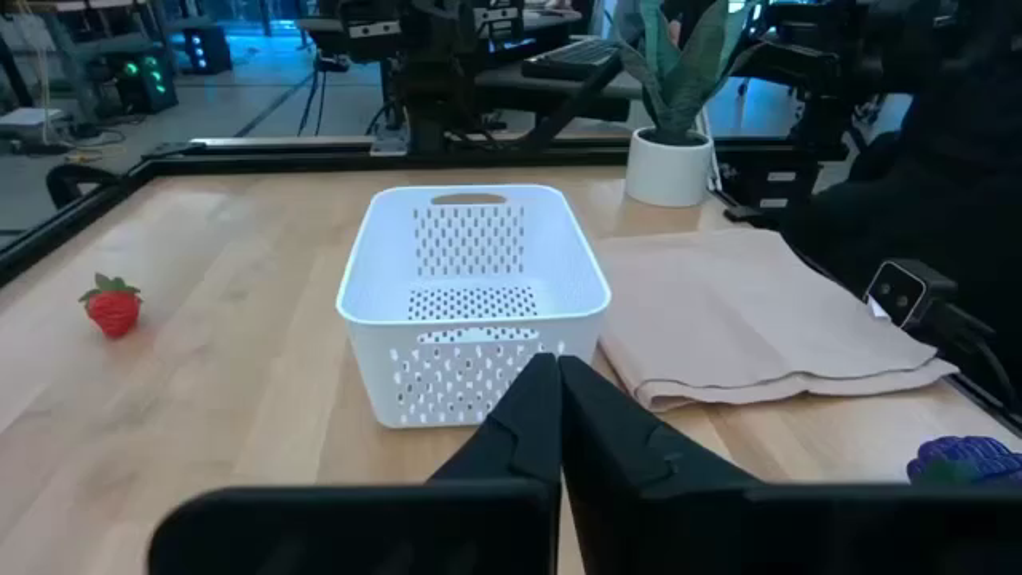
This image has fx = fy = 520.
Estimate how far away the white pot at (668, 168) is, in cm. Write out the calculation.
Physical size ≈ 9.1 cm
Edge pixels: (628, 163), (708, 172)
Size in pixels = √((708 - 628)² + (172 - 163)²) = 81 px
Distance = focal length × physical size / size in pixels = 520 × 9.1 / 81 = 58.4 cm
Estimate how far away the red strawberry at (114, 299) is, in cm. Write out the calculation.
Physical size ≈ 3.2 cm
Edge pixels: (99, 324), (125, 284)
Size in pixels = √((125 - 99)² + (324 - 284)²) = 48 px
Distance = focal length × physical size / size in pixels = 520 × 3.2 / 48 = 34.7 cm
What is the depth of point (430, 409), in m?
0.29
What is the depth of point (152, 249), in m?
0.49
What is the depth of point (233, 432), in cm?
29.9
